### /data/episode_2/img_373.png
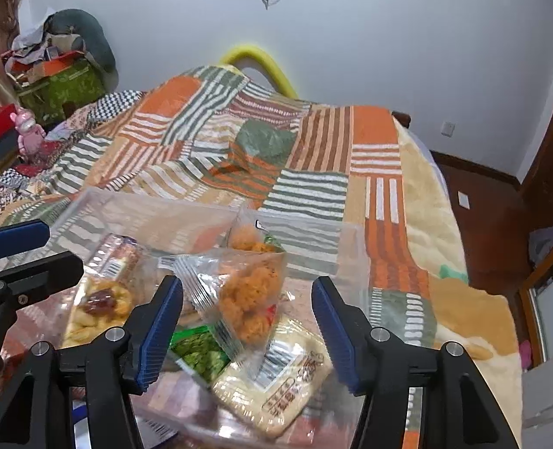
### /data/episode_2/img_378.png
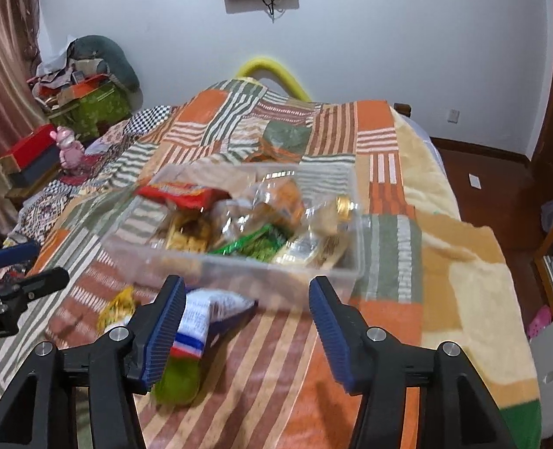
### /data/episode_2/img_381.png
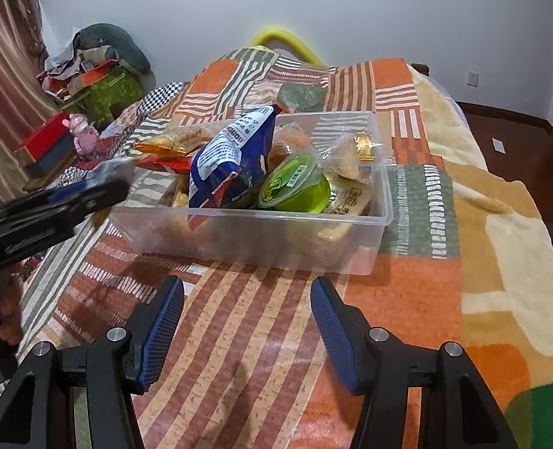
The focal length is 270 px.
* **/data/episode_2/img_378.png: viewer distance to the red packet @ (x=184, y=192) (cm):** 27.6
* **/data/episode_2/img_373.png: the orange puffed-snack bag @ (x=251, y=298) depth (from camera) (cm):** 15.0
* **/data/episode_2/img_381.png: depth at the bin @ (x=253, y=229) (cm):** 19.5
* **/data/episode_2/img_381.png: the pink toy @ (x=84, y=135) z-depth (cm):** 88.6
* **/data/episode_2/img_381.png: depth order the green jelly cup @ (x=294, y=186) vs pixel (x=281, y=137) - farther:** pixel (x=281, y=137)
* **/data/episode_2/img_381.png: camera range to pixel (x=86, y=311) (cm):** 23.8
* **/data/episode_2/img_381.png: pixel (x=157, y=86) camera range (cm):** 158.9
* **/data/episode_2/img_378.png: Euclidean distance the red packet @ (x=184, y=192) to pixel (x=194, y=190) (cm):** 1.5
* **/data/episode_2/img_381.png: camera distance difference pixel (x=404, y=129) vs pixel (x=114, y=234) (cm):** 12.3
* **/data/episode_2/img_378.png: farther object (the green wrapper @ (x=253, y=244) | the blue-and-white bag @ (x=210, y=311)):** green wrapper
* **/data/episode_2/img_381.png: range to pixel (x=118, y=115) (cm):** 113.8
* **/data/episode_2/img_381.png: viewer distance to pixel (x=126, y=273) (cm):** 26.0
